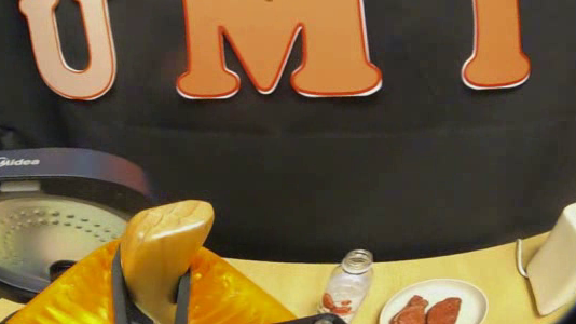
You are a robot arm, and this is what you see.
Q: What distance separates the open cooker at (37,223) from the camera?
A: Its depth is about 0.229 meters.
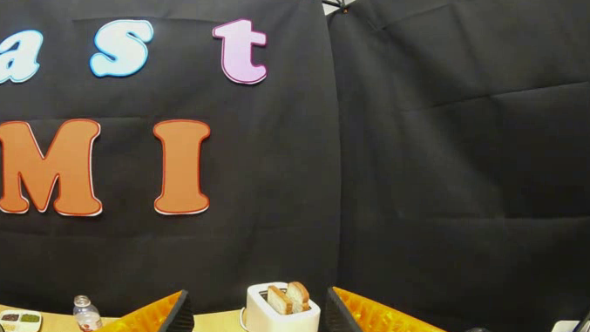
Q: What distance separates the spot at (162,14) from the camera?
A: Its depth is about 0.705 meters.
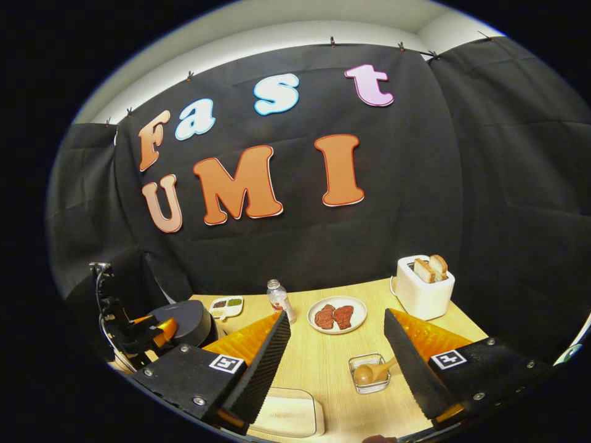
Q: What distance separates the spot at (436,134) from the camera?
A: Its depth is about 0.594 meters.
